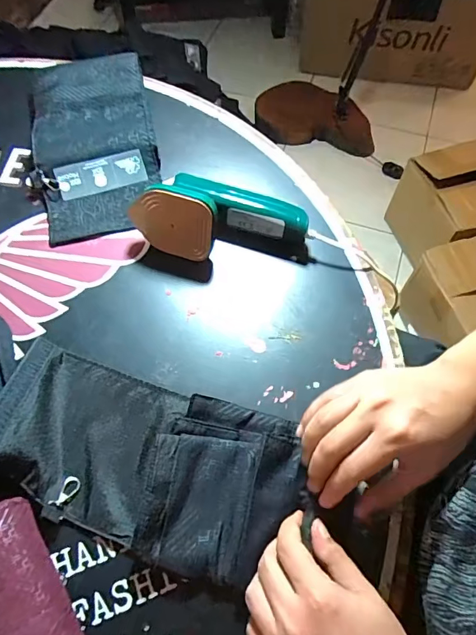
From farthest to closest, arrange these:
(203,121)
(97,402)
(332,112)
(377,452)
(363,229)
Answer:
(332,112)
(363,229)
(203,121)
(97,402)
(377,452)

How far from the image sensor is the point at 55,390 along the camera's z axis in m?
0.442

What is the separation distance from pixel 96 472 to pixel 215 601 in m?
0.149

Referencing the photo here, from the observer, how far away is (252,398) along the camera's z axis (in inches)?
17.29

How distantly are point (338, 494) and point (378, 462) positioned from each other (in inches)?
1.71

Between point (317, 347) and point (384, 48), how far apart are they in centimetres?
125.1

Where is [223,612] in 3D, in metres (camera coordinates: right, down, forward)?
(-0.012, 0.240, 0.362)

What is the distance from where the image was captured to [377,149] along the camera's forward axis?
4.234 ft

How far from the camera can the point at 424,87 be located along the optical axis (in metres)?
1.391

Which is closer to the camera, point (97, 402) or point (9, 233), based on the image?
point (97, 402)

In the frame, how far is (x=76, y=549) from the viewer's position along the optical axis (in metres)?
0.382

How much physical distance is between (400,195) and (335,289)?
0.673 metres

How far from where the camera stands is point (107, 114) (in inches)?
22.82

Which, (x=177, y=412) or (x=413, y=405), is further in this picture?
(x=177, y=412)

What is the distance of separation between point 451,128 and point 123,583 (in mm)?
1442

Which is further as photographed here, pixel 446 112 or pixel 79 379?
pixel 446 112

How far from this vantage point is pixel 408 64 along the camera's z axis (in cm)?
135.9

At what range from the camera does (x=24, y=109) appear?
0.618m

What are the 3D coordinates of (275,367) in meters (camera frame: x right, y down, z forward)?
(0.038, 0.051, 0.454)

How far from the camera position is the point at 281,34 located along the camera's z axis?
1694 mm

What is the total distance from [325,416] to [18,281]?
0.367 meters

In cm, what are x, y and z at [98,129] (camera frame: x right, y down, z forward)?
(-17.5, -23.7, 56.2)

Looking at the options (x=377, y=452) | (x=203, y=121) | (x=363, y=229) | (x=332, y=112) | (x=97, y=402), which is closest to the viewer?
(x=377, y=452)
